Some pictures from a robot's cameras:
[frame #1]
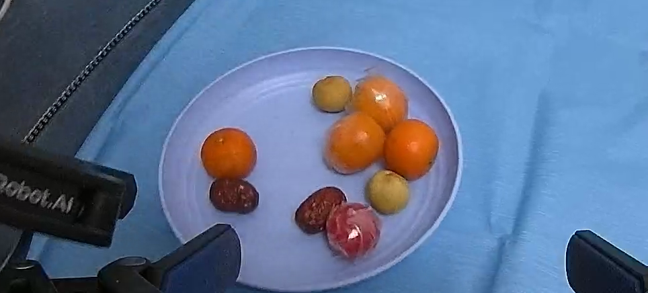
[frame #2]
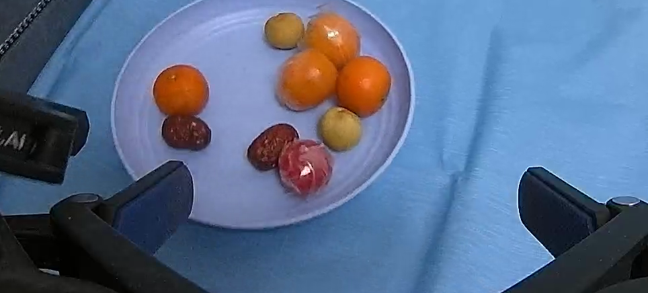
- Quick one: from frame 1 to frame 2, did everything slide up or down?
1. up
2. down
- 1. up
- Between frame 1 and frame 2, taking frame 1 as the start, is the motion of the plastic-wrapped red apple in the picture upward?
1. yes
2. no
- 1. yes
